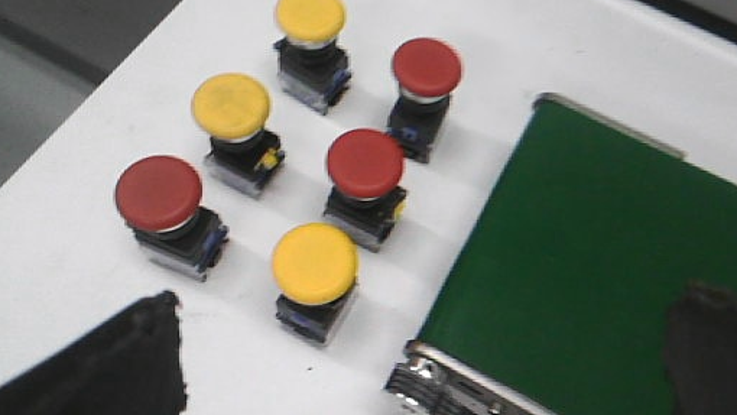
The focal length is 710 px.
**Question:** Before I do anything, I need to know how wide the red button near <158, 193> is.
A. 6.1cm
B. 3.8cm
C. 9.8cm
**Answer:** B

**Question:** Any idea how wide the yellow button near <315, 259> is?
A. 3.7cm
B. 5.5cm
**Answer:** A

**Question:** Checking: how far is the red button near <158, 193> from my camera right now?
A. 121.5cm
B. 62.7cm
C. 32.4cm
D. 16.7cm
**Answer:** C

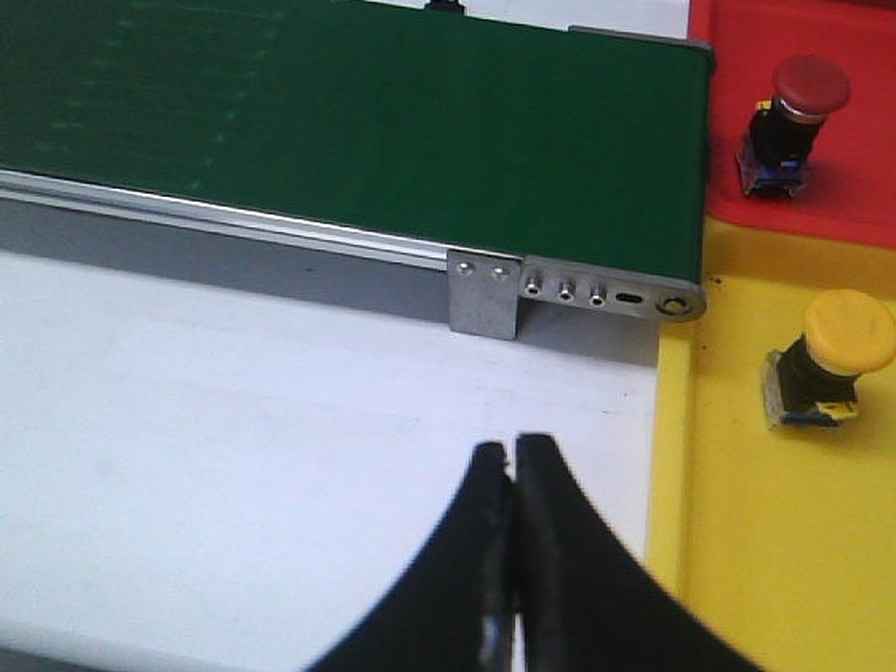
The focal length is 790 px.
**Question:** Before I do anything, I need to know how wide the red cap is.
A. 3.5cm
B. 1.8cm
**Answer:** A

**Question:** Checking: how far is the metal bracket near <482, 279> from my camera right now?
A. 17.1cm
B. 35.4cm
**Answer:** B

